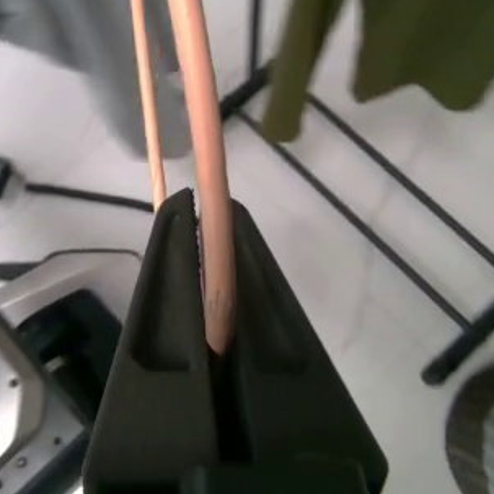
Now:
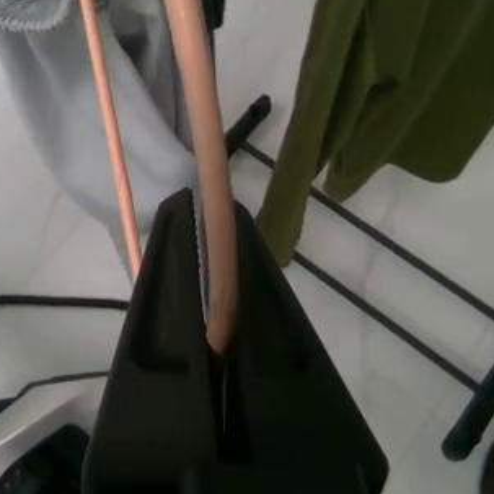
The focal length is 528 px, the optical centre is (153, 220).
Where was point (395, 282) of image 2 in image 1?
[406, 220]
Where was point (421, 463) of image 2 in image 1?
[399, 385]
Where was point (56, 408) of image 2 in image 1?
[75, 274]
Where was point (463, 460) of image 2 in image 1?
[439, 386]
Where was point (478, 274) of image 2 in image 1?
[488, 223]
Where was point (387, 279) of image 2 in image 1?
[399, 216]
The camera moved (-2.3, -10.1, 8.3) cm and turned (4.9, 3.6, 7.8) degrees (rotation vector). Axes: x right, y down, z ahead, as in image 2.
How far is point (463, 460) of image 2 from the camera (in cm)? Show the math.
Same point in image 1: (439, 386)
Lens distortion: too large to triangulate
Depth by eye ≈ 95.5 cm
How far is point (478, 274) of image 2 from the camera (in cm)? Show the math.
Same point in image 1: (488, 223)
Lens distortion: too large to triangulate
Depth by eye ≈ 106.9 cm
